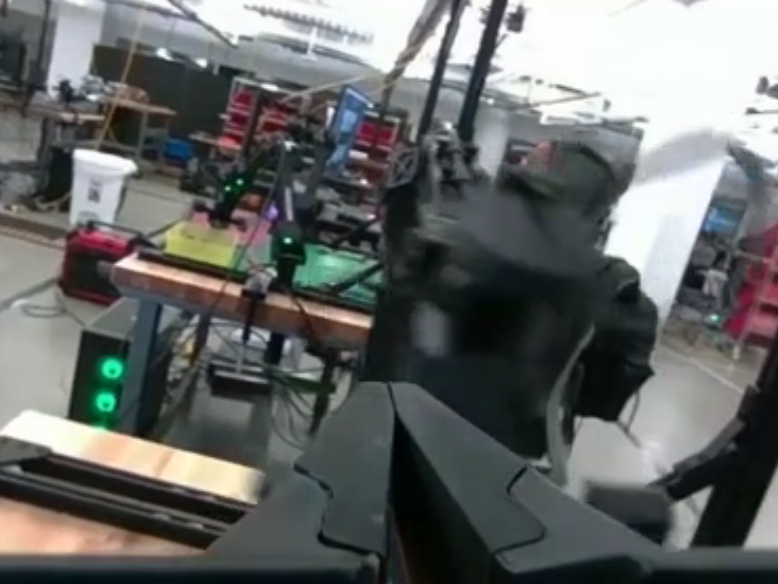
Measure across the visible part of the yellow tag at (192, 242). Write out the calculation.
True span ≈ 21.4 cm
Edge pixels: (164, 238), (237, 249)
Apparent span = √((237 - 164)² + (249 - 238)²) = 74 px
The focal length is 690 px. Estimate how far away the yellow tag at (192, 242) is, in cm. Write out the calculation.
Distance from the camera = focal length × true span / apparent span = 690 × 21.4 / 74 = 199.5 cm
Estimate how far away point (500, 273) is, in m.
0.313
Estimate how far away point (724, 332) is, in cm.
548.7
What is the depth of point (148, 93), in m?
5.482
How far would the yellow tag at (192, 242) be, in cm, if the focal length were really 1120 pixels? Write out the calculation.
Distance from the camera = focal length × true span / apparent span = 1120 × 21.4 / 74 = 323.9 cm
